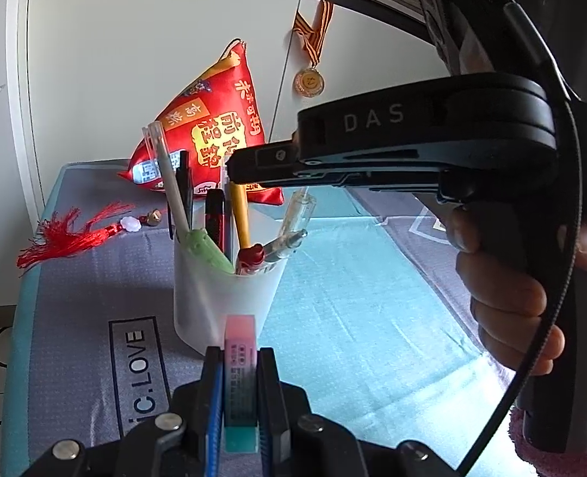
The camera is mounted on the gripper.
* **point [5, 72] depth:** 35 centimeters.
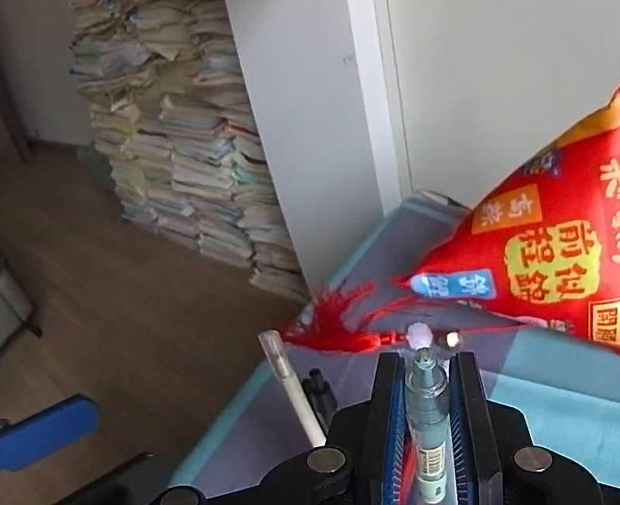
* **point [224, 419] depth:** 37 centimeters.
